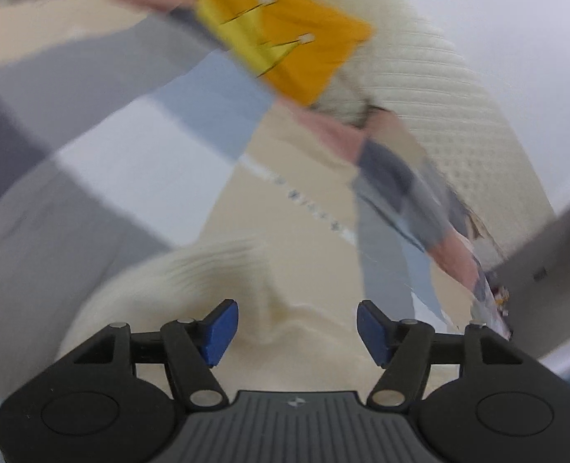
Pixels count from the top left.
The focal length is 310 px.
<question>Find a yellow pillow. Give the pixel, then the depth in meters.</question>
<answer>(287, 45), 0.705 meters</answer>
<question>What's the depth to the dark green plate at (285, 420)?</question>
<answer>can't see any dark green plate</answer>
<question>How far is the spot at (315, 3) from the spot at (432, 138)?</question>
<answer>0.596 meters</answer>
<question>Estimate how far from the lens the spot at (503, 100) is.</question>
<answer>0.908 meters</answer>
